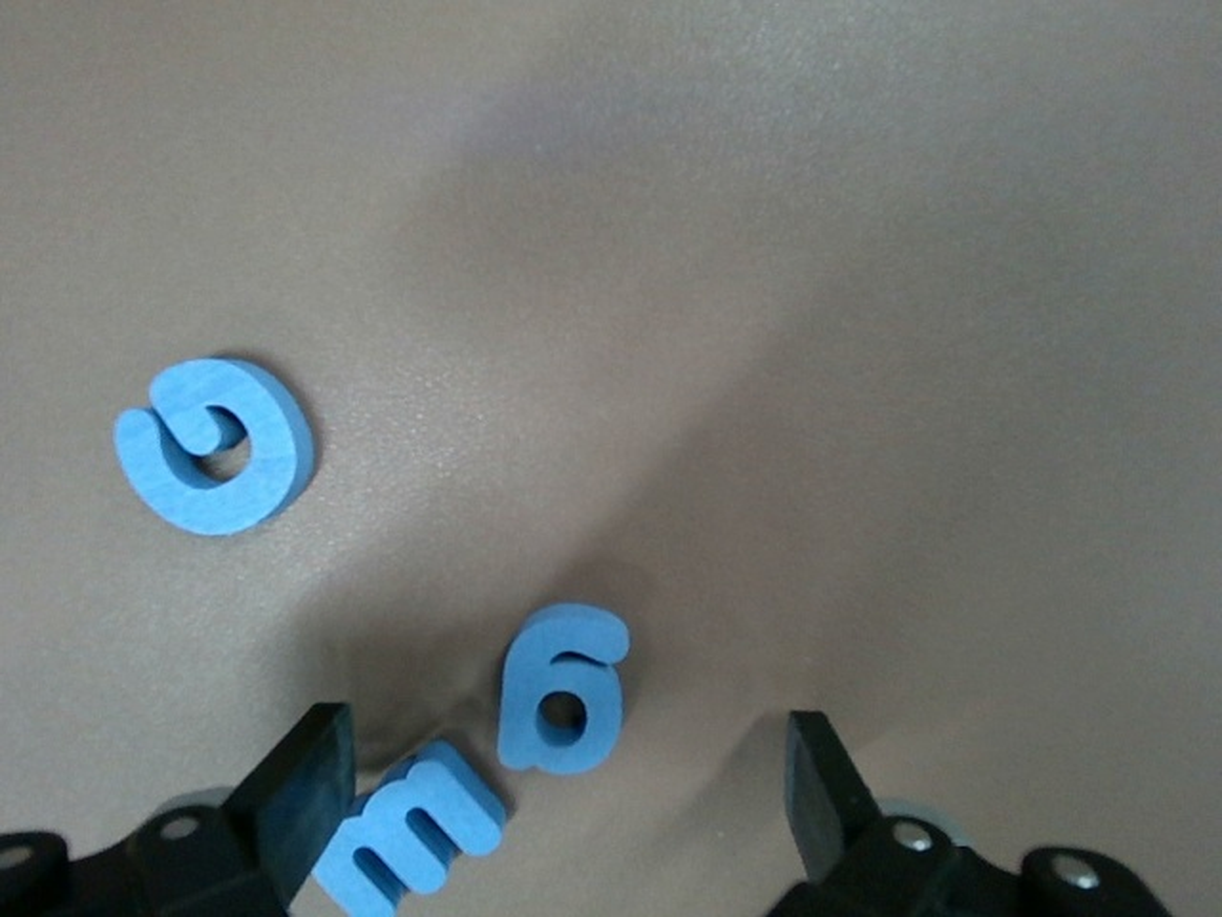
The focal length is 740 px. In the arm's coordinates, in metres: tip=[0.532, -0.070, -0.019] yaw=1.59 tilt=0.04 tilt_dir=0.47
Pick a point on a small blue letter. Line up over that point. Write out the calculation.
Small blue letter: at (430, 810)
Going straight down, the gripper lands at: (570, 746)
Gap right in the picture ≈ -0.027 m
Gap up in the picture ≈ -0.003 m
Picture right, in the arm's axes = (cos(yaw), sin(yaw)) = (cos(1.59), sin(1.59)) = (-0.019, 1.000)
Picture up, in the arm's axes = (-sin(yaw), cos(yaw)) = (-1.000, -0.019)
Move = gap right × picture right + gap up × picture up = -0.027 × (-0.019, 1.000) + (-0.003) × (-1.000, -0.019) = (0.004, -0.027) m
Goal = tip + move = (0.532, -0.070) + (0.004, -0.027) = (0.536, -0.097) m
Distance to move = √(0.004² + (-0.027)²) = 0.027 m
Lined up already (within 0.02 m)? 0.027 ≥ 0.02, so no
